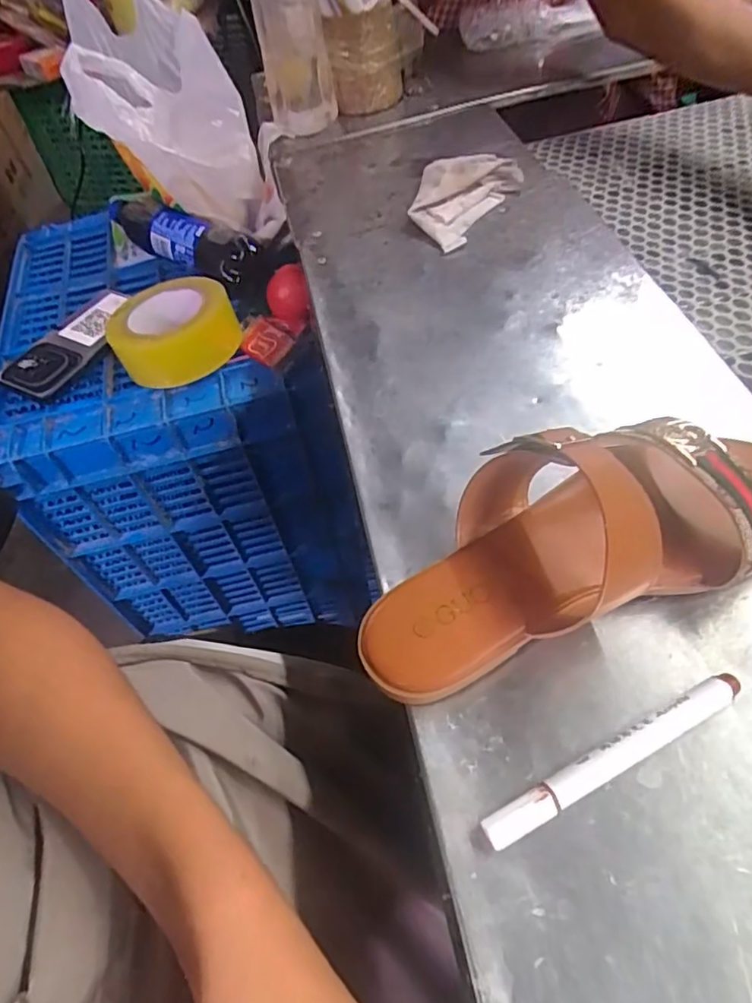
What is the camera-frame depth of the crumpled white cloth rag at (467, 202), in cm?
53.0
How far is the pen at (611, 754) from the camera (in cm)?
25.3
